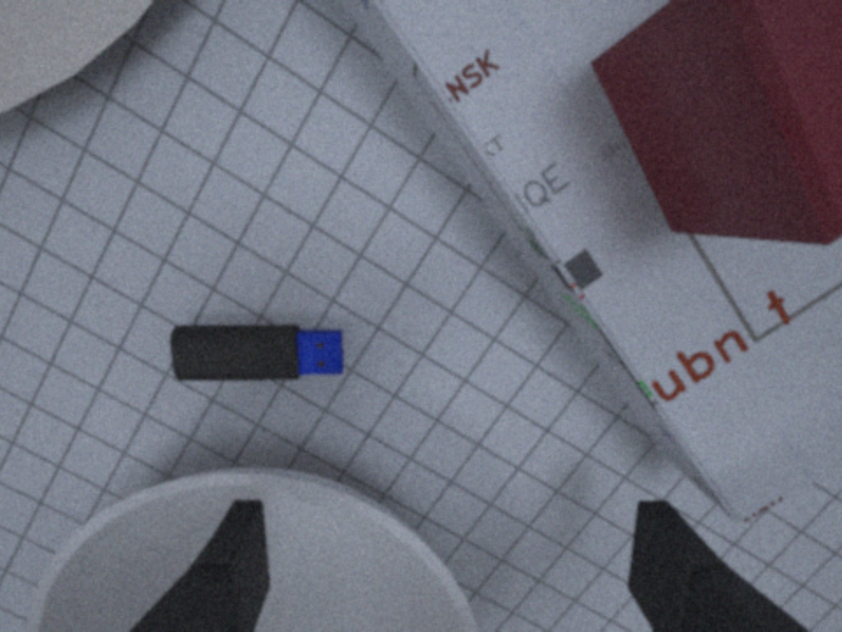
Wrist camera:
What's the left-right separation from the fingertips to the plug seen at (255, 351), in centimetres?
5.1 left
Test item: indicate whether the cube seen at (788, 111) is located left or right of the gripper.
right
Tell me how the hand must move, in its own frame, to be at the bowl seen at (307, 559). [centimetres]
4.1 left; 2.5 down; 2.3 forward
